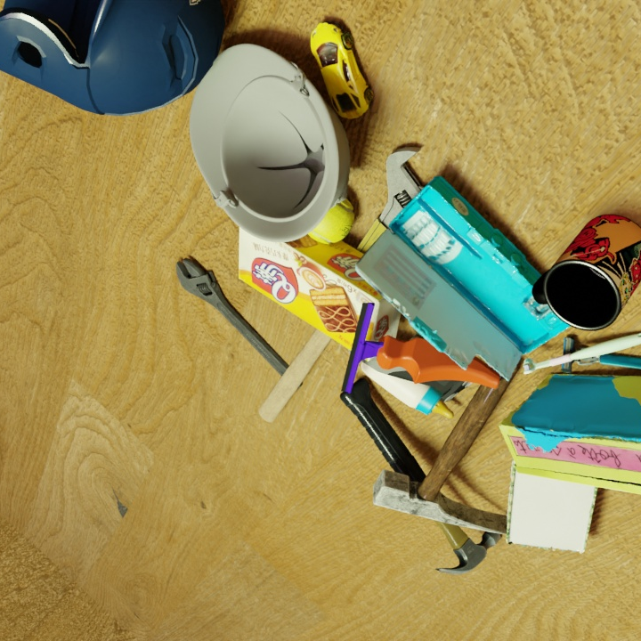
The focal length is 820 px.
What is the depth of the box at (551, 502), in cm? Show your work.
Opposite edges: (507, 502), (592, 519)
Physical size ~ 11.4 cm
Apparent size = sqrt((592 - 507)**2 + (519 - 502)**2) = 87 px
Distance = focal length * physical size / apparent size = 820 * 11.4 / 87 = 107.4 cm
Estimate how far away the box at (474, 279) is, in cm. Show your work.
Opposite edges: (395, 214), (532, 351)
Physical size ~ 21.7 cm
Apparent size = sqrt((532 - 395)**2 + (351 - 214)**2) = 194 px
Distance = focal length * physical size / apparent size = 820 * 21.7 / 194 = 91.7 cm
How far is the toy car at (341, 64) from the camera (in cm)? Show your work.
Opposite edges: (322, 21), (359, 117)
Physical size ~ 11.3 cm
Apparent size = sqrt((359 - 322)**2 + (117 - 21)**2) = 103 px
Distance = focal length * physical size / apparent size = 820 * 11.3 / 103 = 90.0 cm
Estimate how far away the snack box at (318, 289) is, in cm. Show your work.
Opposite edges: (240, 229), (397, 332)
Physical size ~ 24.5 cm
Apparent size = sqrt((397 - 240)**2 + (332 - 229)**2) = 188 px
Distance = focal length * physical size / apparent size = 820 * 24.5 / 188 = 106.9 cm
